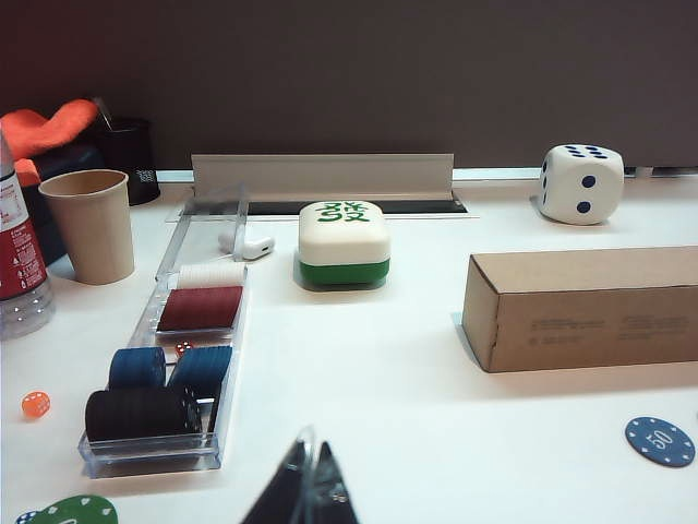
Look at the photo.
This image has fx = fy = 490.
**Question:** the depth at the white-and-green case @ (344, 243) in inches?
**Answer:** 17.5

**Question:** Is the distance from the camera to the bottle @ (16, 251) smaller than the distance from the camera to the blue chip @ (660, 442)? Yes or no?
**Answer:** No

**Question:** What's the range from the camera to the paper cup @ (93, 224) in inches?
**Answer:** 17.4

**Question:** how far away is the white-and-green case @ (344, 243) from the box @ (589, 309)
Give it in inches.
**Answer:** 8.1

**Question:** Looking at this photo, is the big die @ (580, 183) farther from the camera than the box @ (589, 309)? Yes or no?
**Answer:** Yes

